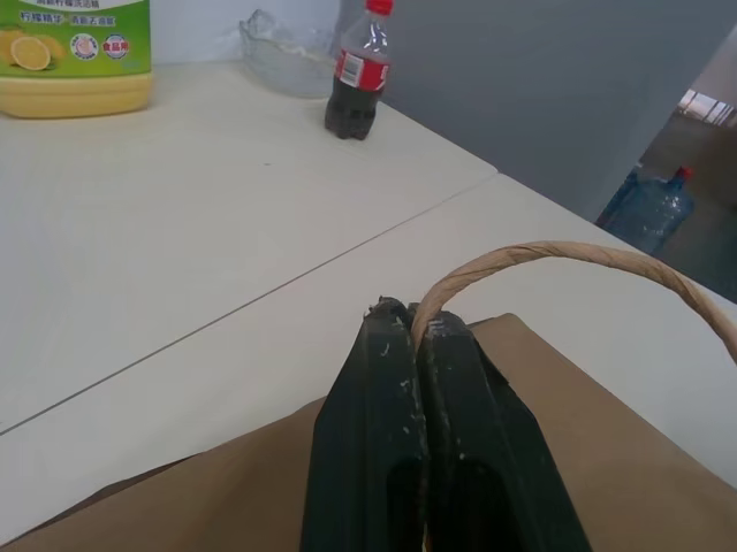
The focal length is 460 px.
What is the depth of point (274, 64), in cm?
59.0
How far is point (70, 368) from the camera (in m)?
0.246
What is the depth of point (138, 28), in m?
0.425
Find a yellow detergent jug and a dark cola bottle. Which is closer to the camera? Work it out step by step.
Yellow detergent jug: pixel (75, 56), depth ≈ 39.9 cm
Dark cola bottle: pixel (362, 68), depth ≈ 49.7 cm
Comparison: 39.9 < 49.7
Closer to the camera: yellow detergent jug
